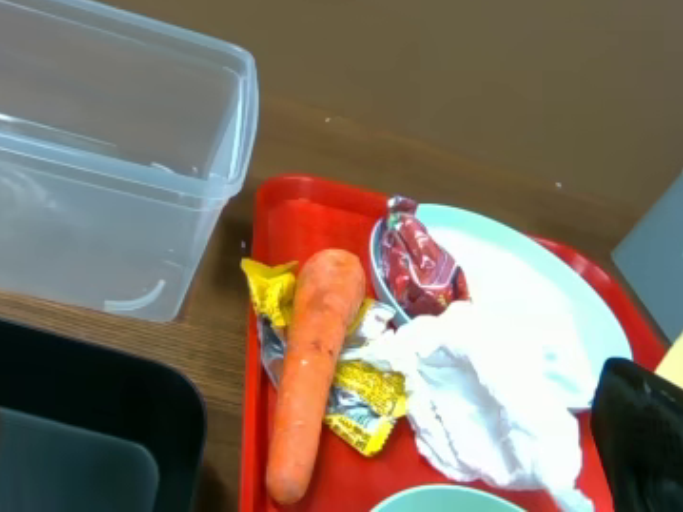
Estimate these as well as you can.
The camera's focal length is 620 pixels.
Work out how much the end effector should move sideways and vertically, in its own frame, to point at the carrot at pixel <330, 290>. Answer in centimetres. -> It's 1.7cm right and 13.1cm down.
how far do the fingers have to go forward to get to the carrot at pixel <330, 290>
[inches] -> 7.9in.
